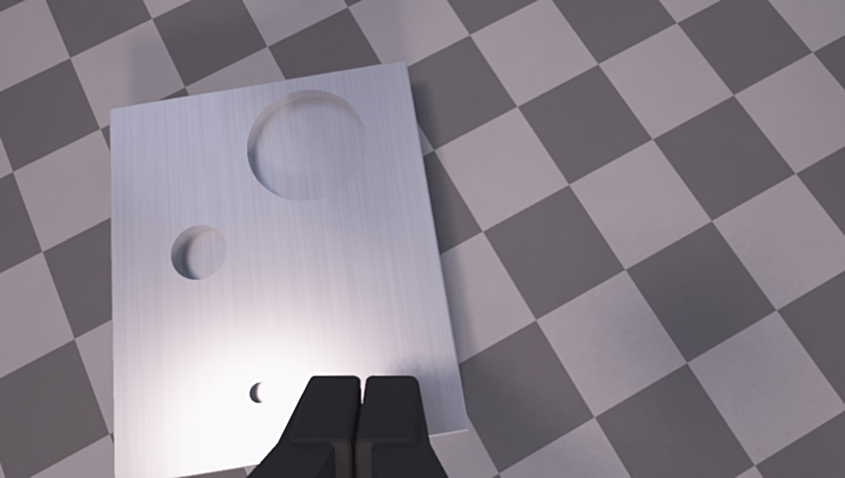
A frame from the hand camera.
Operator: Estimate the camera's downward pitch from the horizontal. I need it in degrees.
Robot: 75°
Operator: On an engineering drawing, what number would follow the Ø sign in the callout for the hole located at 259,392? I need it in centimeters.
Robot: 0.6 cm
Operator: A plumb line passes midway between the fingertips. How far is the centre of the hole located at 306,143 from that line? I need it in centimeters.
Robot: 8.6 cm
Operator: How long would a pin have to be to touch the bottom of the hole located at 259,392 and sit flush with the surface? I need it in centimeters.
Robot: 0.5 cm
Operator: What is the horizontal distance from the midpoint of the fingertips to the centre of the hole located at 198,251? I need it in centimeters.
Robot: 7.4 cm
